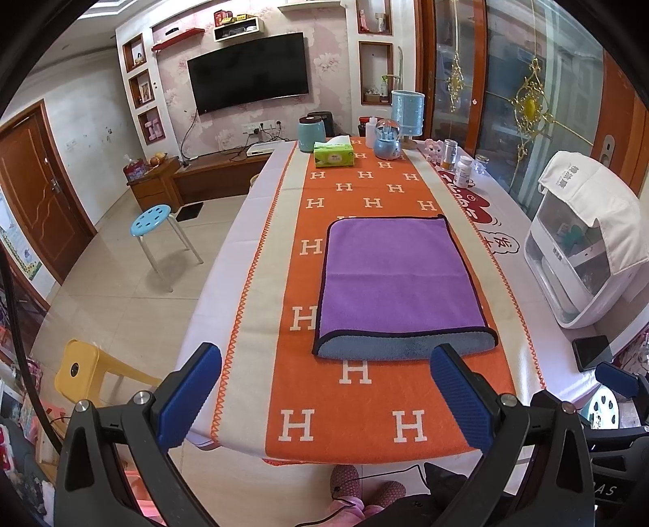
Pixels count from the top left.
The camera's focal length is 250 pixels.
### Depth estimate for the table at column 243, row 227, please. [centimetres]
around 59.1 centimetres

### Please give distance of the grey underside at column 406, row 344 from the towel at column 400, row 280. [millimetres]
around 136 millimetres

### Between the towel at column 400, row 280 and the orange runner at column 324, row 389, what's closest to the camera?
the orange runner

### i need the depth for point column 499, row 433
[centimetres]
around 4.8 centimetres

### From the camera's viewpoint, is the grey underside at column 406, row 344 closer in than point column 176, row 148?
yes

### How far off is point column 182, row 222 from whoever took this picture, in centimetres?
around 202.8 centimetres

